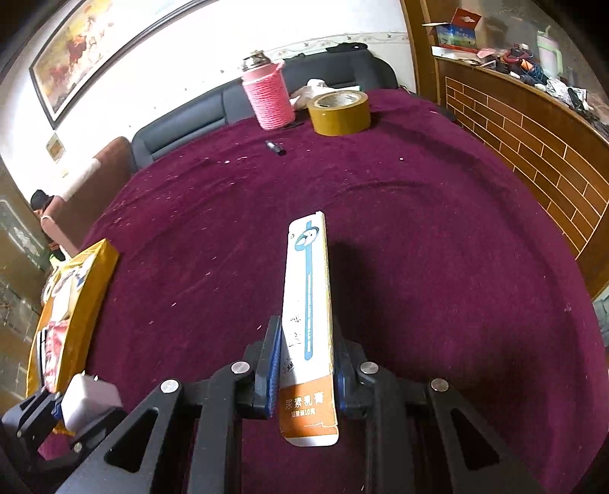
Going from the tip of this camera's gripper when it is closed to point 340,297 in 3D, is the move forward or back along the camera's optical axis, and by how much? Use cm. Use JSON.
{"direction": "forward", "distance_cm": 4.1}

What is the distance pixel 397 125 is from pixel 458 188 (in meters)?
0.177

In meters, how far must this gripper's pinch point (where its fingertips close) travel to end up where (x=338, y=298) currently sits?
0.050

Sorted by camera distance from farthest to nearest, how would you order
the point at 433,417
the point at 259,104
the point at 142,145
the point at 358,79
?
the point at 142,145 → the point at 358,79 → the point at 259,104 → the point at 433,417

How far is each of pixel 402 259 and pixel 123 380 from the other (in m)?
0.294

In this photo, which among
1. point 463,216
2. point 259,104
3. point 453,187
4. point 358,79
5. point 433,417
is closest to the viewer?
point 433,417

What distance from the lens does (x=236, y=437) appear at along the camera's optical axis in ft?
0.164

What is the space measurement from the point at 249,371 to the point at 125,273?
0.312 meters

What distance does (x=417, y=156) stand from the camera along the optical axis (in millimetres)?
253

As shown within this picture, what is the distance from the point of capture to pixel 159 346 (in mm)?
183

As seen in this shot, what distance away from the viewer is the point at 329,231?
0.214 m

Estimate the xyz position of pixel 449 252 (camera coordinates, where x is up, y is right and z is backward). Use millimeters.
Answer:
(8, 123, -166)

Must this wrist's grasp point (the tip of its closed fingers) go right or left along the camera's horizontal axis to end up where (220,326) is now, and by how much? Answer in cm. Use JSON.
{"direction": "left", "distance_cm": 6.8}

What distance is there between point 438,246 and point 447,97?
1216mm

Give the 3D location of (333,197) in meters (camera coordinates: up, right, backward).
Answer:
(0.071, 0.034, -0.243)

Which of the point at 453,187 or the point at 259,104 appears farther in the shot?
the point at 259,104

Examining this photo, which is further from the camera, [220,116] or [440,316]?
[220,116]

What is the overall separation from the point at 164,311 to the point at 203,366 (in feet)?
0.275

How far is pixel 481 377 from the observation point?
104 millimetres

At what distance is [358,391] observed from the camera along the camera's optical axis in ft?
0.232

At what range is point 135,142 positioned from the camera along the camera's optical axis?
47.06 inches

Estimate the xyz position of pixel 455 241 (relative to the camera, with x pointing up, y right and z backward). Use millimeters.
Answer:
(18, 134, -170)

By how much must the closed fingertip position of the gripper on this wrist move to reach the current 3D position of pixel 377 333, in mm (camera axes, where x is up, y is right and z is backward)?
(-11, 50, -18)

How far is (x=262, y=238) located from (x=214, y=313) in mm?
88

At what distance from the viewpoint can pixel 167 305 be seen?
21.2 cm

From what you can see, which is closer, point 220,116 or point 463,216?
point 463,216

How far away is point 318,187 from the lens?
0.260 meters
